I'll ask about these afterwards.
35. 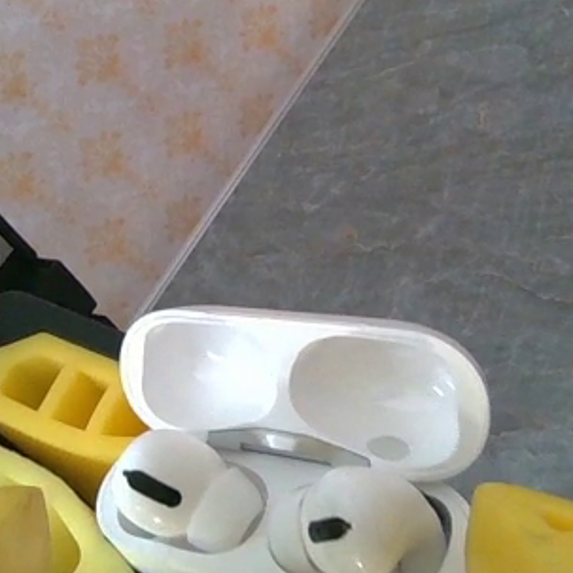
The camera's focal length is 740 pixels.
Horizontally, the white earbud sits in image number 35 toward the left.
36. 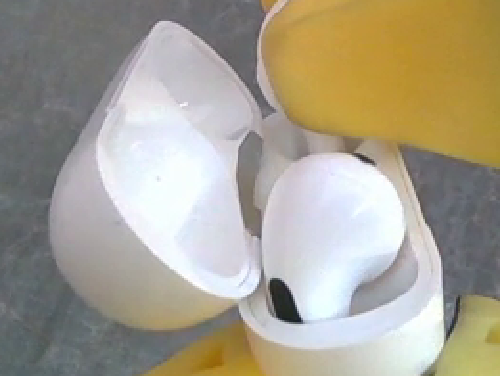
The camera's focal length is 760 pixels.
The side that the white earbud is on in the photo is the right.
